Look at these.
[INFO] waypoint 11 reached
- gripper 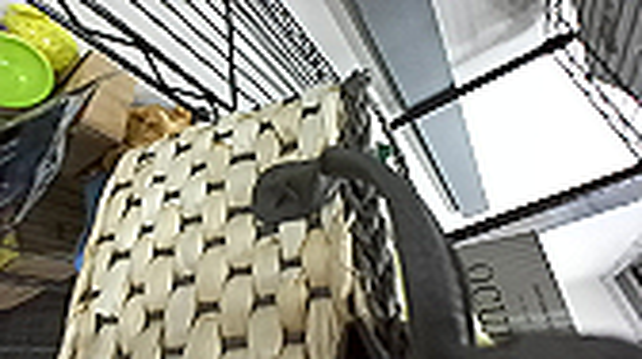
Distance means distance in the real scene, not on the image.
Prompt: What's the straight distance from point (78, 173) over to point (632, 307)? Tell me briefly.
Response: Around 522.4 cm.

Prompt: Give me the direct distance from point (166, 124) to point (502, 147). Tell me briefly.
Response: ~108.7 cm

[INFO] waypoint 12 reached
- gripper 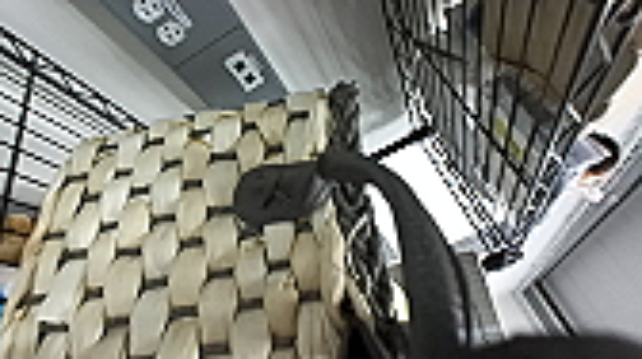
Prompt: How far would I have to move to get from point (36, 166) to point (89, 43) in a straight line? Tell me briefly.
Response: About 25.3 cm.

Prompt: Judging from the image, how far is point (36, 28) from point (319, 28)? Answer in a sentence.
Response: I get 40.0 cm.

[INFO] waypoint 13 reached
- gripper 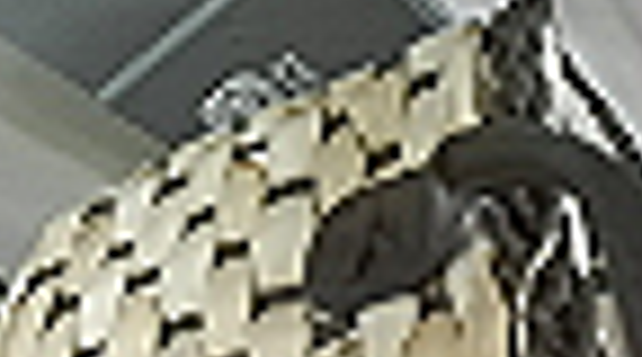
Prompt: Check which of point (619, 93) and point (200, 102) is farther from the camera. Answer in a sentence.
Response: Point (619, 93) is the more distant one.

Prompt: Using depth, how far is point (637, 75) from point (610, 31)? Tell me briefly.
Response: approx 4.4 cm

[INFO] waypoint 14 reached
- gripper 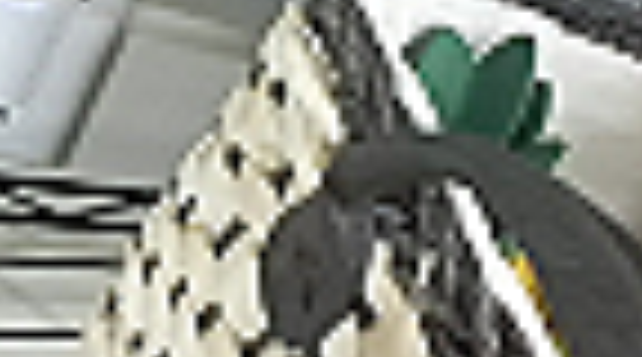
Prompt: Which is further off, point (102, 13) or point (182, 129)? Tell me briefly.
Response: Point (182, 129).

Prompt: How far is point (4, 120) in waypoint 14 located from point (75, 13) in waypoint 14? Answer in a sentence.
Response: They're about 6.5 cm apart.

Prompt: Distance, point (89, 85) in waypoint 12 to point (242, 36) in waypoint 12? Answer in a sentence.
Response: I get 24.8 cm.

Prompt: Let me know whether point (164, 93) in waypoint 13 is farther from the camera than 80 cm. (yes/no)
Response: no

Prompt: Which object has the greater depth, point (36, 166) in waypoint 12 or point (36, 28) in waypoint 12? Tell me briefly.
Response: point (36, 166) in waypoint 12

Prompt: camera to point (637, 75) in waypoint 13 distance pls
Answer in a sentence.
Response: It's about 44.8 cm away.

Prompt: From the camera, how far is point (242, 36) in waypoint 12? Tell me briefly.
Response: Roughly 49.8 cm from the viewpoint.

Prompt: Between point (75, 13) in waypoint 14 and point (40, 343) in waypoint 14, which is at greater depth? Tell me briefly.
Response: Probably point (40, 343) in waypoint 14.

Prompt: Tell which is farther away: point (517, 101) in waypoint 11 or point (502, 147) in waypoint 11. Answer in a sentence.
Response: Point (502, 147) in waypoint 11 is the farther one.

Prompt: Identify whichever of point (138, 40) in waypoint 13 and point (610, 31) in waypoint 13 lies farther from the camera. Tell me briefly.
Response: Probably point (610, 31) in waypoint 13.

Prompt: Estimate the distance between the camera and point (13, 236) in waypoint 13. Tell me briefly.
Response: Depth: 43.4 cm.

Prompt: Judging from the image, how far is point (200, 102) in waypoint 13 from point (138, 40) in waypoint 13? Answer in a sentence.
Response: It's about 3.9 cm.

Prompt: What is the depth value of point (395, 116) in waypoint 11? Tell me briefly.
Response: Roughly 90.8 cm from the viewpoint.

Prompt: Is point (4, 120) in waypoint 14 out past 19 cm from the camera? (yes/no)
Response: yes

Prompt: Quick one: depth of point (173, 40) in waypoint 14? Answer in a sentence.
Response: It's roughly 37.0 cm from the lens.

